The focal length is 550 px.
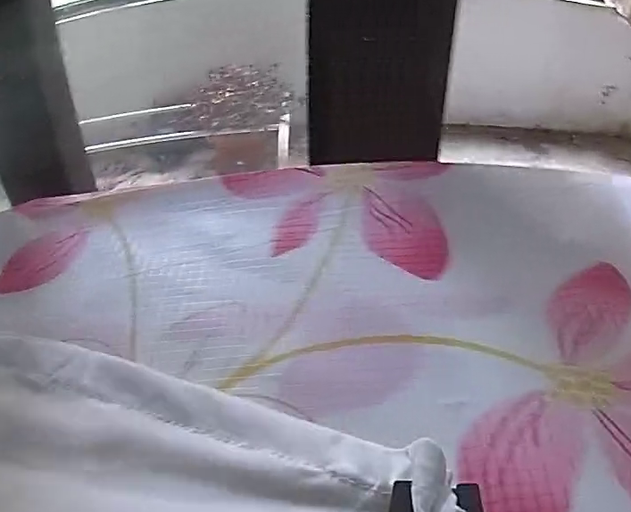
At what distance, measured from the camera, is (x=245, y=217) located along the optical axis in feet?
0.727

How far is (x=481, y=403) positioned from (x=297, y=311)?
6.7 centimetres

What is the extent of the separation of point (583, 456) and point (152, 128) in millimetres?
1651

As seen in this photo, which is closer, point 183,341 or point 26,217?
point 183,341

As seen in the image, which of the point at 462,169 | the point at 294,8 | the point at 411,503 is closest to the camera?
the point at 411,503

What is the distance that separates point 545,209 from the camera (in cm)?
20.8

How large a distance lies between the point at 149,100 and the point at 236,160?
386mm

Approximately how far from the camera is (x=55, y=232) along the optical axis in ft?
0.769

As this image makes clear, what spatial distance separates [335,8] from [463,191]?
119 millimetres

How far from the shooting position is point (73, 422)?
0.511 feet

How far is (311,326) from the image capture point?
174 mm

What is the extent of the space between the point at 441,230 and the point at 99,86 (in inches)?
64.97

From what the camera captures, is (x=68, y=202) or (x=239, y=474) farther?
(x=68, y=202)

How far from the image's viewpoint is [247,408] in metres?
0.148

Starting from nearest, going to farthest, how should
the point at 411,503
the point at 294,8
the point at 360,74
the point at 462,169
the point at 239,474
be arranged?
the point at 411,503 < the point at 239,474 < the point at 462,169 < the point at 360,74 < the point at 294,8

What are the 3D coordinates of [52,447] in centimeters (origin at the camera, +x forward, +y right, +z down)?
(15.0, -8.5, 5.3)

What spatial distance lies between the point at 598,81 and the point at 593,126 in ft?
0.578

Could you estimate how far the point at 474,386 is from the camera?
149 millimetres

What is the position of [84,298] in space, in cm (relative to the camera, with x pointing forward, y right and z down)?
(19.8, -9.0, 1.2)

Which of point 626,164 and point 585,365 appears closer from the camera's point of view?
point 585,365

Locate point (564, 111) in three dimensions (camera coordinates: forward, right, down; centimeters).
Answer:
(169.1, 81.1, -52.3)

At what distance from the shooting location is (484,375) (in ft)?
0.496

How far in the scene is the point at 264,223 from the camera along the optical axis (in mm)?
217
